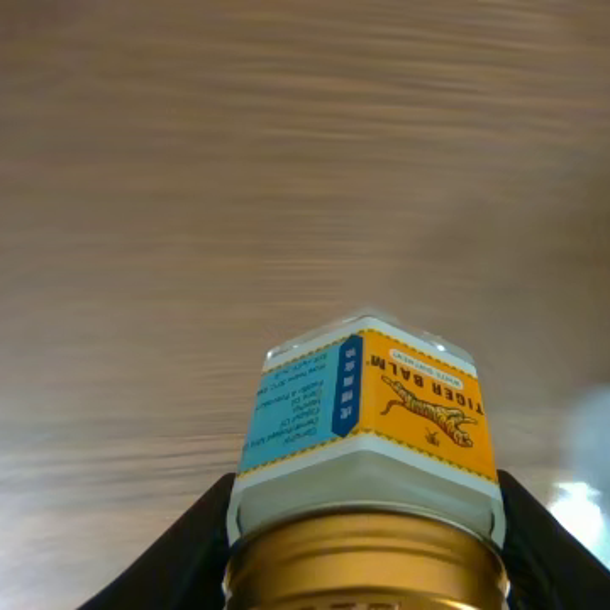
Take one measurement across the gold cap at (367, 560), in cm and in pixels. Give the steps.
Physical span ~ 3.7 cm
Edge pixels: (231, 560), (499, 560)
Apparent span = 499 - 231 = 268 px
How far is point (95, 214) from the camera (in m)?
0.227
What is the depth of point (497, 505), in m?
0.080
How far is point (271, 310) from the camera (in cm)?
24.8
